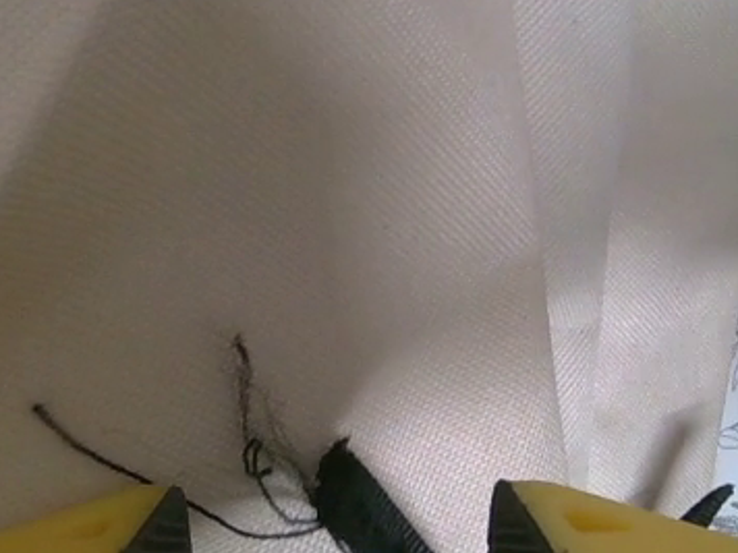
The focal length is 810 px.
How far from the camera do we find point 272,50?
0.306ft

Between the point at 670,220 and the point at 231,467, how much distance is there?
0.338ft

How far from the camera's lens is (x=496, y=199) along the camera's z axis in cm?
11.7

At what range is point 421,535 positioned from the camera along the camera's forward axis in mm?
118

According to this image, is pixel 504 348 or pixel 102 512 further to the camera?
pixel 504 348

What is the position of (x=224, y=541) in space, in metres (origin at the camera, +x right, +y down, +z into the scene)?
(-0.018, 0.032, 0.100)

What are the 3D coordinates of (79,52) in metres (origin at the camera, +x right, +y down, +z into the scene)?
(-0.030, -0.024, 0.082)

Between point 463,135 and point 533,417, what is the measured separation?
49 mm

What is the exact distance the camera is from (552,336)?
14.4cm

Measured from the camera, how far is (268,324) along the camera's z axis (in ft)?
0.327

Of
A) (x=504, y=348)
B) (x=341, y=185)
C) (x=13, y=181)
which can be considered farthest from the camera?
(x=504, y=348)

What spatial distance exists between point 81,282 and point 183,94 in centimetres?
2.4

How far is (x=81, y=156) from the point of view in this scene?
85 mm

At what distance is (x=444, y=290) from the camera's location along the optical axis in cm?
11.5

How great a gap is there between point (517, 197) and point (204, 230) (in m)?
0.049

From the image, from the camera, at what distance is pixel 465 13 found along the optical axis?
108 millimetres

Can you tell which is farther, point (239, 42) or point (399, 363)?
point (399, 363)

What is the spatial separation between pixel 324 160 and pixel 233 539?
0.048 m

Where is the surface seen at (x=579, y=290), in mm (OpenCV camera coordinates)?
(38, 2, 148)

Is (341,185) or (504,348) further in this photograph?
(504,348)

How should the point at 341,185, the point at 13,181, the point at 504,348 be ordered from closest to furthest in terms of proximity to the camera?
1. the point at 13,181
2. the point at 341,185
3. the point at 504,348

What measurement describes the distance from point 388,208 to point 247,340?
25mm

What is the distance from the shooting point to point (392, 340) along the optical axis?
0.111 meters
